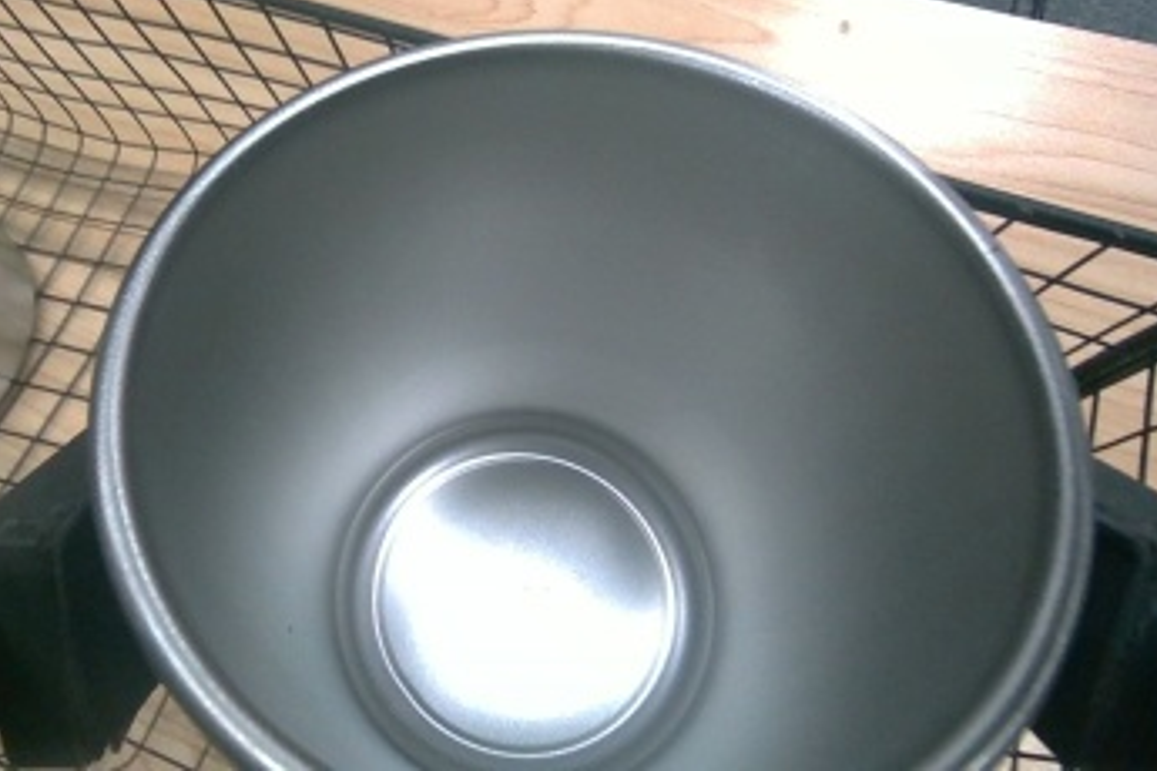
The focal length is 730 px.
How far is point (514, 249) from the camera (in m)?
0.100
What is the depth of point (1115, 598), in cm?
6.4
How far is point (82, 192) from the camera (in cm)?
21.4
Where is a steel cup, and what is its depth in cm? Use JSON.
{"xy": [578, 403], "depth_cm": 12.1}
